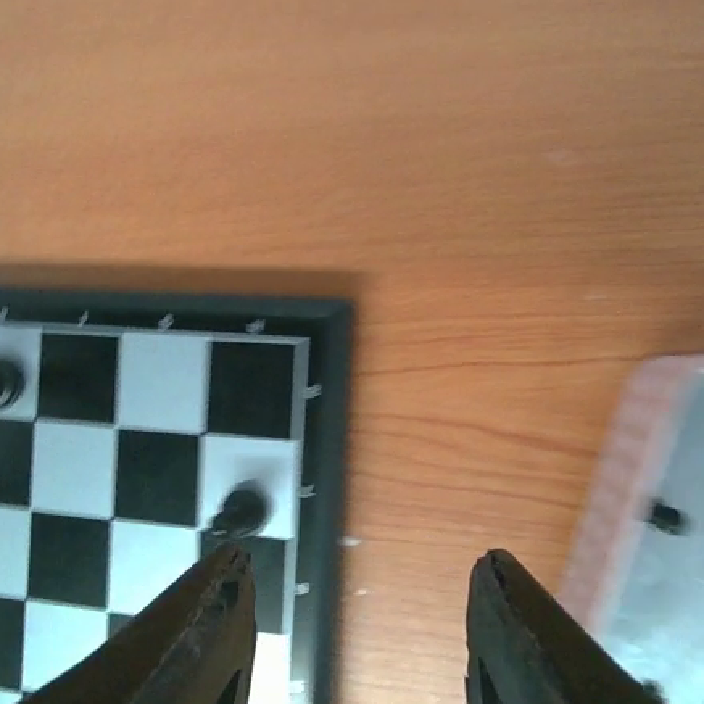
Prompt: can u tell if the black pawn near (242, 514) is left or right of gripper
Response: left

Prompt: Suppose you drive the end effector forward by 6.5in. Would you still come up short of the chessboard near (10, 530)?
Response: no

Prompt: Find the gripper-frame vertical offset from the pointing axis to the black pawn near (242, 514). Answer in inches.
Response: 2.5in down

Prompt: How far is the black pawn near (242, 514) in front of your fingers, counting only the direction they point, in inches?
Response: 3.3in

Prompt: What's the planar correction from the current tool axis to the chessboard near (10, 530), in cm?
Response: 12.5cm to the left, 8.3cm down

